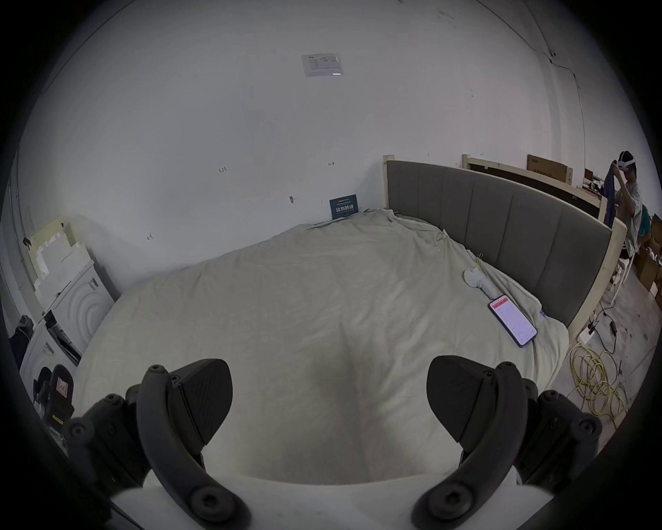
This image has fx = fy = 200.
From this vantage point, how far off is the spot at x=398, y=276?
Measured from the camera, the spot at x=398, y=276 is 607 mm away.
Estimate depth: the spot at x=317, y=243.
The spot at x=317, y=243 appears at a camera distance of 925 mm.
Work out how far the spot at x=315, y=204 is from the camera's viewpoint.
In this image, the depth of the spot at x=315, y=204 is roughly 1154 mm.
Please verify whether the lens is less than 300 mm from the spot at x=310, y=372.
nope
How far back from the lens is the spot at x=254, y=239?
Looking through the camera, the spot at x=254, y=239 is about 1148 mm away.
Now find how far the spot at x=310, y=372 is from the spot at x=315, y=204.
The spot at x=310, y=372 lies at a distance from the spot at x=315, y=204 of about 975 mm.
